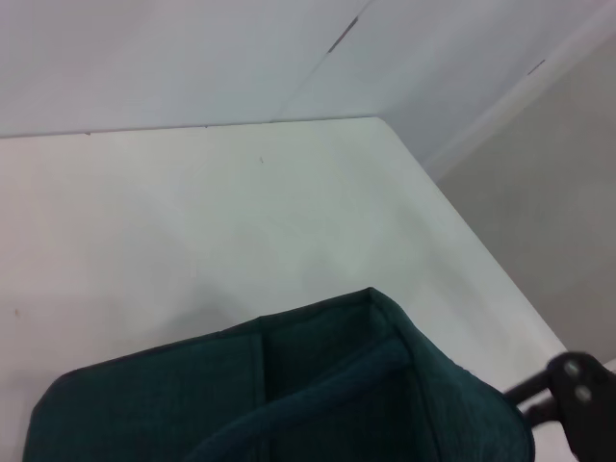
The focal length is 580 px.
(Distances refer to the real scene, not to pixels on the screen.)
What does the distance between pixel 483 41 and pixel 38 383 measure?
729 mm

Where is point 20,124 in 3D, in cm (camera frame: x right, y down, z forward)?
(-19.6, -7.6, 41.3)

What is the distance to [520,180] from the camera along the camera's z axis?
4.783ft

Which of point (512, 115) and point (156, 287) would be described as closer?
point (156, 287)

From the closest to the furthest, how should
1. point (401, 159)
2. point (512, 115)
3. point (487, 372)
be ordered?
1. point (487, 372)
2. point (401, 159)
3. point (512, 115)

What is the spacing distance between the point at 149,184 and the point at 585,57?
119.4 centimetres

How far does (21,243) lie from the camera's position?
0.38 meters

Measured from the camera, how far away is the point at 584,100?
135.2cm

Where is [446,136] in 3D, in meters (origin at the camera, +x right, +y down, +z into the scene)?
(0.296, -0.201, 1.209)

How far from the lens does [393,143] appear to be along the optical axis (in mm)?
852

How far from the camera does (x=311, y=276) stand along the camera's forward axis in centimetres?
54.8

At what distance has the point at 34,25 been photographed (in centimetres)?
33.8

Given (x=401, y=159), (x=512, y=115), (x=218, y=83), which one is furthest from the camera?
(x=512, y=115)

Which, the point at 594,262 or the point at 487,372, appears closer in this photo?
the point at 487,372

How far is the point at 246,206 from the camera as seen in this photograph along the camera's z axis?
548mm

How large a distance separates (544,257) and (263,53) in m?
1.18

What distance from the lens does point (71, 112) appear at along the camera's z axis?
43.3 cm

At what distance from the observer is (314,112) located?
0.71 m

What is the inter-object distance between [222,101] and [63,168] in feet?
0.56

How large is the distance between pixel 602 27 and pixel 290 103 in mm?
851

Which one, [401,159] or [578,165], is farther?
[578,165]

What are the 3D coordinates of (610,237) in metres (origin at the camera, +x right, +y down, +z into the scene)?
(0.731, 0.009, 1.403)

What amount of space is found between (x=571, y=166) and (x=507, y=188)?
0.15 m
